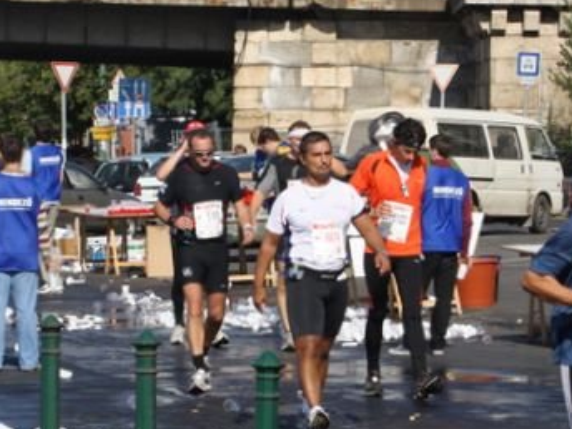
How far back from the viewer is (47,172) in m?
27.7

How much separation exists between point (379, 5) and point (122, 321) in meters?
33.3

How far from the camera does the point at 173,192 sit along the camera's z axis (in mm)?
19030

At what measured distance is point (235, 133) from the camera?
5889cm

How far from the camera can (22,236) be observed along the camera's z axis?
19.8m

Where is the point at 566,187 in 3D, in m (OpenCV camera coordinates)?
(5.17, -0.51, 48.01)

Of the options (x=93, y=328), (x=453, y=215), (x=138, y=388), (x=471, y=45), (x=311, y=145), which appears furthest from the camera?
(x=471, y=45)

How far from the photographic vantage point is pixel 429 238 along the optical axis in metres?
19.9

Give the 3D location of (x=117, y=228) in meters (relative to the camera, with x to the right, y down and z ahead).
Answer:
(-2.27, 0.19, 34.91)

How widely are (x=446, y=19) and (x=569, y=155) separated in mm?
6179

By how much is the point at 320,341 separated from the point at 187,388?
338 cm

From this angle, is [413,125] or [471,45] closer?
[413,125]

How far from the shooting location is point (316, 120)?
59452mm

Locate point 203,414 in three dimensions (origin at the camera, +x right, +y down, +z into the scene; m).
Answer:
(-0.53, 1.28, 16.55)

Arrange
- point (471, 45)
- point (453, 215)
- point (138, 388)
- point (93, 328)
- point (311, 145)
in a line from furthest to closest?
point (471, 45) → point (93, 328) → point (453, 215) → point (311, 145) → point (138, 388)

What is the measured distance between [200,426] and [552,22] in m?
41.4

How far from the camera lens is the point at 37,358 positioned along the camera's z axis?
2016cm

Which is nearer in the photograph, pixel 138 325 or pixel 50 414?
pixel 50 414

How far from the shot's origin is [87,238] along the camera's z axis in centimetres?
3640

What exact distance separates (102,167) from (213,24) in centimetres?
1280

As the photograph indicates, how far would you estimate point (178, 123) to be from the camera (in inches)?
3119

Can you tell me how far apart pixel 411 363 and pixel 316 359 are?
12.5ft

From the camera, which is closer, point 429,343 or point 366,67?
point 429,343
